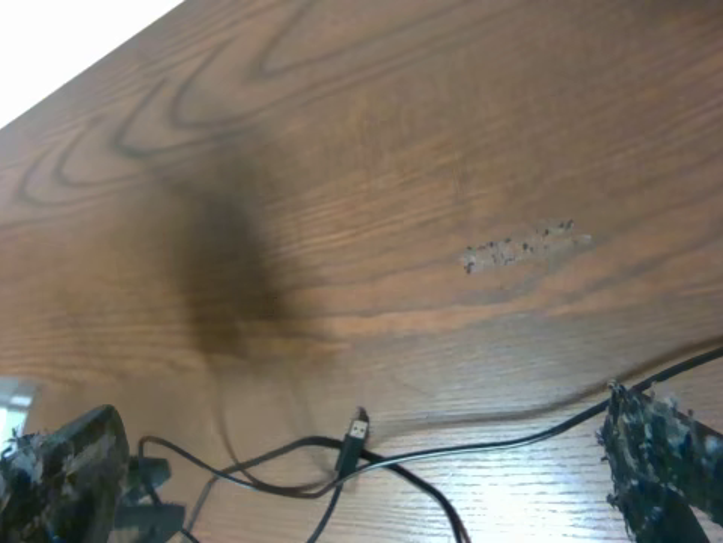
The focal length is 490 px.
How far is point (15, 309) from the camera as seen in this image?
2.013ft

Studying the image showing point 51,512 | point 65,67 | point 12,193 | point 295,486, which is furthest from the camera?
point 12,193

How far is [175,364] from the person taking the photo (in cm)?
47.1

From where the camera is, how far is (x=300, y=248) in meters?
0.400

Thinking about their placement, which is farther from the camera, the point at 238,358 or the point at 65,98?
the point at 65,98

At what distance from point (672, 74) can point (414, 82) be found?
15.8 centimetres

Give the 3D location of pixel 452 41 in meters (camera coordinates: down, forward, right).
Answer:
(-0.159, 0.338, 0.063)

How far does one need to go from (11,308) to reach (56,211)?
0.515 ft

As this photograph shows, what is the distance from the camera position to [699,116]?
0.271 meters

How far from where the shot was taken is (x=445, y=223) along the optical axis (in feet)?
1.120

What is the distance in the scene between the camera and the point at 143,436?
49.3cm

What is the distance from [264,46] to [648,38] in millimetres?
290

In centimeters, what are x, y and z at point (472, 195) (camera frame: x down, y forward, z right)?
(-5.1, 33.2, 7.5)

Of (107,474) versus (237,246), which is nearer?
(107,474)

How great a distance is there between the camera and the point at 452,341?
1.111 ft

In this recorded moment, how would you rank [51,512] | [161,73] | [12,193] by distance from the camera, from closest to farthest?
[51,512] < [161,73] < [12,193]

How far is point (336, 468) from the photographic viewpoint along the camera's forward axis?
0.383 m

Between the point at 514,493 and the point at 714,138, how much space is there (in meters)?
0.242

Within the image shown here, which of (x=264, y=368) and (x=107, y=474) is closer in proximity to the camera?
(x=107, y=474)

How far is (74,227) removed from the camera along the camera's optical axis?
550mm

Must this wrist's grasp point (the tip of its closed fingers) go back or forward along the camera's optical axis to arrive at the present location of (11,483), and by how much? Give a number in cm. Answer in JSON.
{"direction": "back", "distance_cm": 3.0}

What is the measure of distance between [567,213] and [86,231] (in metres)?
0.495

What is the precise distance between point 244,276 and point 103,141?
0.826ft

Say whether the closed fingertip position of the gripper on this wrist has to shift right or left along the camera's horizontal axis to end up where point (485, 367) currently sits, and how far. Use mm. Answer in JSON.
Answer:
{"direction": "right", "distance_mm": 85}

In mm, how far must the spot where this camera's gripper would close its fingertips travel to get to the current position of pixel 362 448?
295

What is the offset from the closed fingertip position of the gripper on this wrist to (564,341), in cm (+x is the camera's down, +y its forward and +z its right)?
(0.9, 21.0, 12.8)

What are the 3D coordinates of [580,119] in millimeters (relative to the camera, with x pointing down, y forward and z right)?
(-93, 300, 134)
